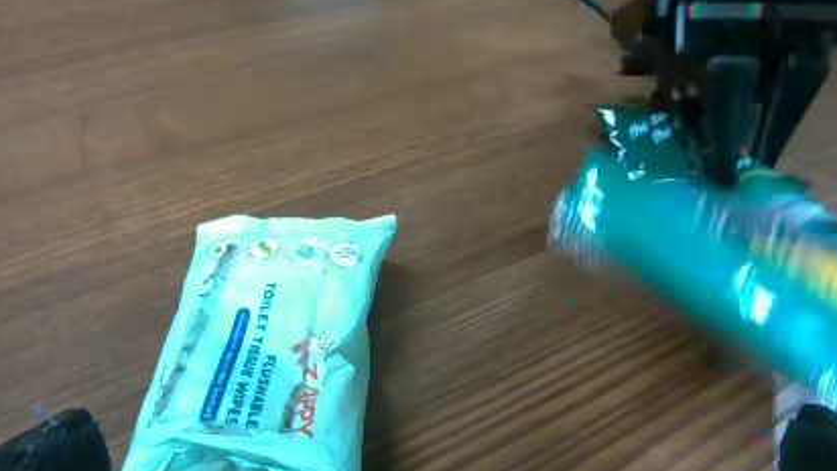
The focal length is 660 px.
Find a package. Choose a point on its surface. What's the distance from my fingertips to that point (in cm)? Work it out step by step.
Where the fingertips would meet: at (443, 444), depth ≈ 9.5 cm
Package: at (254, 400), depth ≈ 20.0 cm
Forward = object depth - fingertip depth = 20.0 - 9.5 = 10.5 cm
Right of the fingertips ≈ -5.8 cm
Down from the fingertips ≈ 2.4 cm
Total distance = √(forward² + right² + down²) = √(10.5² + (-5.8)² + 2.4²) = 12.2 cm
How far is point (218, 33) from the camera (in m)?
0.40
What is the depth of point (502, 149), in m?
0.35
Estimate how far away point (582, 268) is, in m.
0.30
